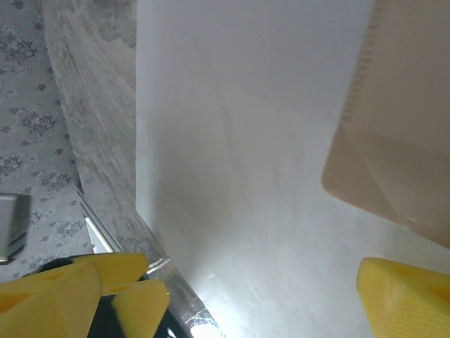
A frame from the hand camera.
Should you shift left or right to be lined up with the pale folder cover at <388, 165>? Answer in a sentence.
To grasp the pale folder cover at <388, 165>, the jaws have to slide right.

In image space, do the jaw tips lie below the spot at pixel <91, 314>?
No.

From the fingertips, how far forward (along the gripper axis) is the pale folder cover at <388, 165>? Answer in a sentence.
Along the tool axis, the pale folder cover at <388, 165> sits beyond the tool tip by 1.2 centimeters.

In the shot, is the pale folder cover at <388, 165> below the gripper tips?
No.

